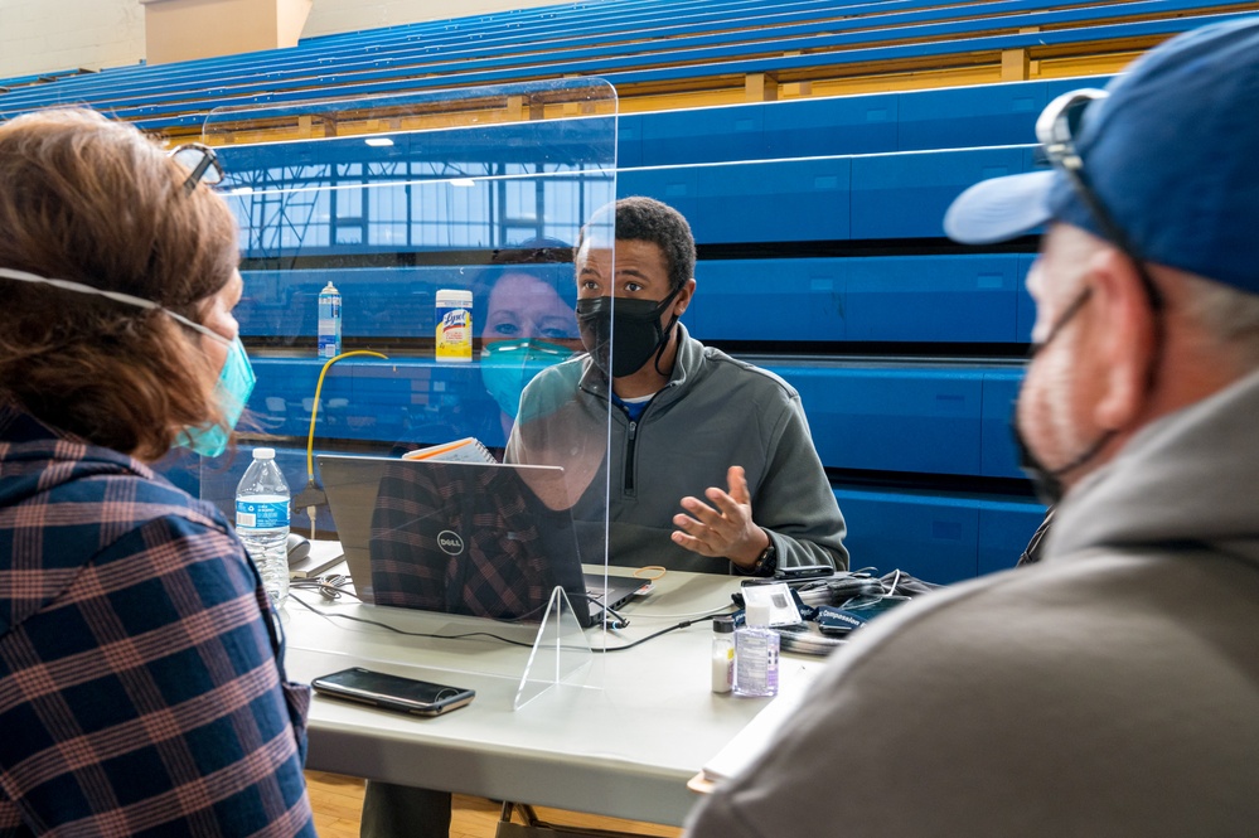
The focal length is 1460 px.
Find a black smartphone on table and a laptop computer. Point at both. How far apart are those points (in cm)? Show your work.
Black smartphone on table: at (392, 691), depth ≈ 149.2 cm
Laptop computer: at (464, 538), depth ≈ 161.1 cm
Gap across the image ≈ 15.8 cm
Depth gap = 161.1 − 149.2 = 11.9 cm
Total distance = √(gap across the image² + depth gap²) = √(15.8² + 11.9²) = 19.8 cm
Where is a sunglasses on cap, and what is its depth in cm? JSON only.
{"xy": [1071, 166], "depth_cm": 89.2}
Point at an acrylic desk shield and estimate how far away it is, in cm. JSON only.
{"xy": [392, 270], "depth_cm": 176.4}
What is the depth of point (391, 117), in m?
1.737
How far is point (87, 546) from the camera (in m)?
1.079
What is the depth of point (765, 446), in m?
2.171
